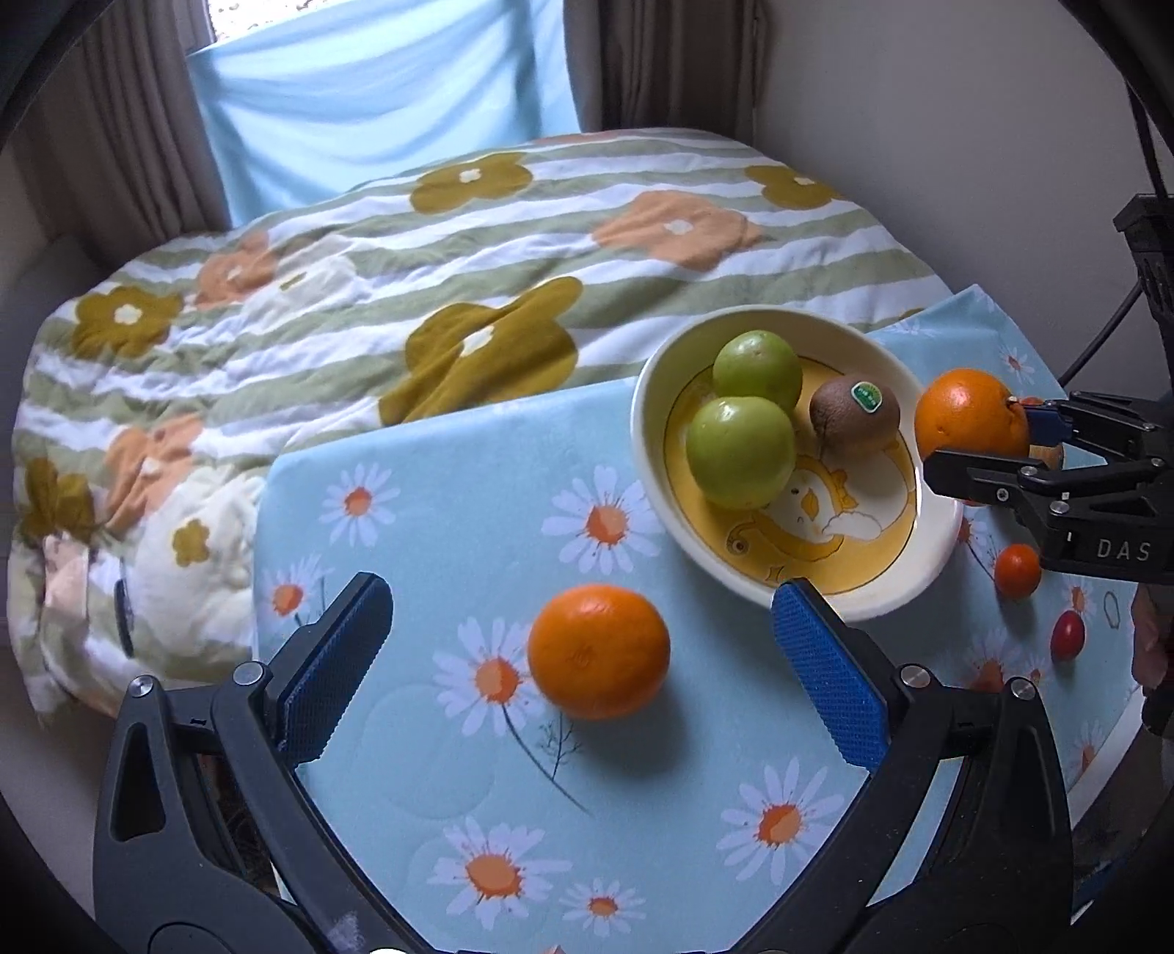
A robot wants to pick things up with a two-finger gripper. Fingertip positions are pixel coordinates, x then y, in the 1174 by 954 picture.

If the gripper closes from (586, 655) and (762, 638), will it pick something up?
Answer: No

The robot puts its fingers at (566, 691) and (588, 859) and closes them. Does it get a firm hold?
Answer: No

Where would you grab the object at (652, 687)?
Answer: [[509, 660], [689, 647]]

